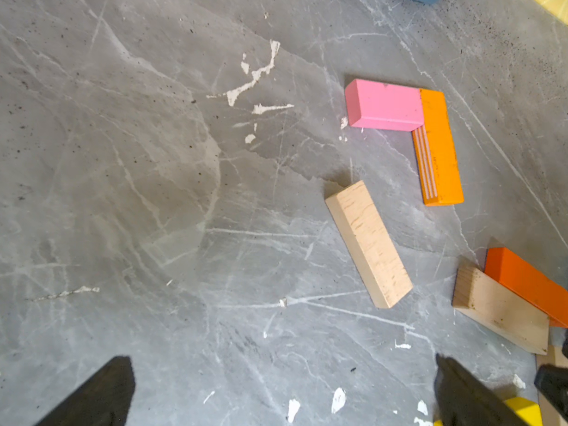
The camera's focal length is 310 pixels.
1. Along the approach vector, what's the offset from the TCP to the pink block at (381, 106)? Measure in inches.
Around 6.4 inches forward.
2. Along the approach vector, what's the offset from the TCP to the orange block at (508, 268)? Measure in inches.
Around 5.1 inches forward.
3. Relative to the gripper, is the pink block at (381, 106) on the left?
No
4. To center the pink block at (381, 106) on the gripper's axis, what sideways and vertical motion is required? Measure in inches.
It's 2.9 inches right and 1.7 inches up in the gripper's frame.
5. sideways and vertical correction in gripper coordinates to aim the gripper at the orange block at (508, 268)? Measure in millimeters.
Shift 178 millimeters right and 65 millimeters down.
